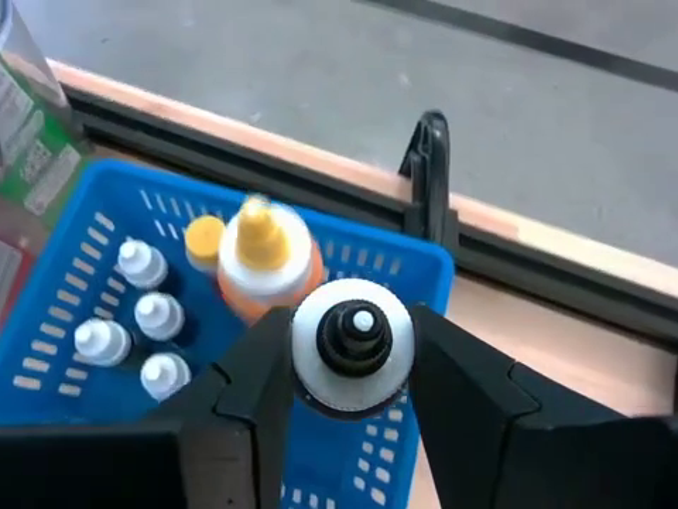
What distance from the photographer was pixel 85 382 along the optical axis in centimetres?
20.2

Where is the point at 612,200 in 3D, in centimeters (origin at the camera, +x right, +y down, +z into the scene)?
(68.6, -13.7, 119.2)

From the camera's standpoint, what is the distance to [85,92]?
0.240m

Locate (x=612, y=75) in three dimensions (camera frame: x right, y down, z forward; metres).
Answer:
(0.769, -0.504, 1.332)

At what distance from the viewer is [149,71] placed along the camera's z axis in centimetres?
126.8

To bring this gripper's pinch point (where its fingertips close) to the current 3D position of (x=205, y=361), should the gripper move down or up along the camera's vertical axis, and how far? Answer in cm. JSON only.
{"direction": "down", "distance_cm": 3.1}

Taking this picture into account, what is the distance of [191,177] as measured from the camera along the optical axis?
23.5 cm

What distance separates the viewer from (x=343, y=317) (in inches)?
3.62

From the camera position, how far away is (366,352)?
0.297ft

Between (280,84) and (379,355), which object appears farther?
(280,84)

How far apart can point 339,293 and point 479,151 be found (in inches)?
47.86

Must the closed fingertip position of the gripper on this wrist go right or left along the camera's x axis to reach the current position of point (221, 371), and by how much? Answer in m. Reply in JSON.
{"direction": "left", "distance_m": 0.023}

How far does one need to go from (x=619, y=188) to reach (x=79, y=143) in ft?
4.253

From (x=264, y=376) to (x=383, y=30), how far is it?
4.781ft

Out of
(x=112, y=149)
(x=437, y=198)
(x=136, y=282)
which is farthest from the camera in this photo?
(x=112, y=149)

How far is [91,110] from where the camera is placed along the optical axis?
0.235 meters

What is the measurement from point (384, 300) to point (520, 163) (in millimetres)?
1236

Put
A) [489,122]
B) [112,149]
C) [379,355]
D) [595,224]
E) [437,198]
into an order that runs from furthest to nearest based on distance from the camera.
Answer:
[489,122] > [595,224] > [112,149] > [437,198] > [379,355]

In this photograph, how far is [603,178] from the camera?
121.2 centimetres

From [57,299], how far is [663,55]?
168.4 cm

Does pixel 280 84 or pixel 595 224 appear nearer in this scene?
pixel 595 224

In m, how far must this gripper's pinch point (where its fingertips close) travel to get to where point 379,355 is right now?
0.020

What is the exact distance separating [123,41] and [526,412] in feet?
5.041

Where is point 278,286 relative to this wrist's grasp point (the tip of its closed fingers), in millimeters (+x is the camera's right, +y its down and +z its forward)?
(-22, -9, 25)

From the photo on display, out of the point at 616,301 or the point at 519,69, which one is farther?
the point at 519,69

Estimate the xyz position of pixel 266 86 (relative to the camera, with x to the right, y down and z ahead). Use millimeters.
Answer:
(-202, -463, 1266)

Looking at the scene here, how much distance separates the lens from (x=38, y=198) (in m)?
0.211
